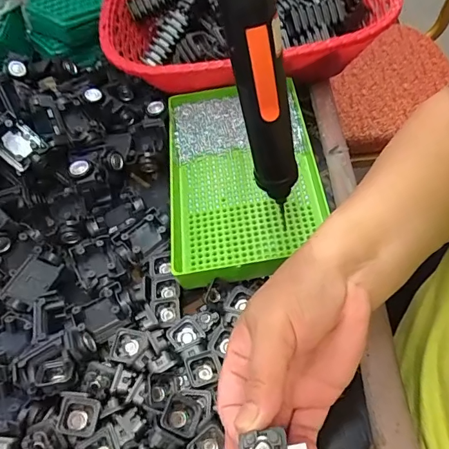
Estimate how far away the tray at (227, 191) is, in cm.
46.8
